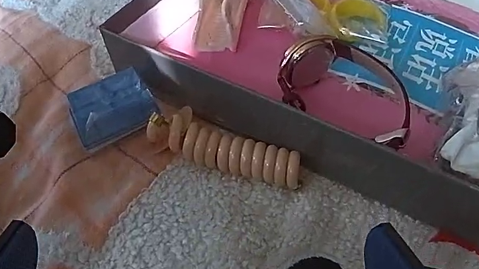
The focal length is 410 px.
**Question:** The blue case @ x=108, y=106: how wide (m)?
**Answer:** 0.041 metres.

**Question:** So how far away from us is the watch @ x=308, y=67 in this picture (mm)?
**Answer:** 209 millimetres.

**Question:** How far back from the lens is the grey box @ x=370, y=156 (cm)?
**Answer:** 15.0 centimetres.

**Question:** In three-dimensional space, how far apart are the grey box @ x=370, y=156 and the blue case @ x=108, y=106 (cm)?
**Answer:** 12.5 centimetres.

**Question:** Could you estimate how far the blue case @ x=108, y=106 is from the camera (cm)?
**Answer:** 19.9 centimetres.

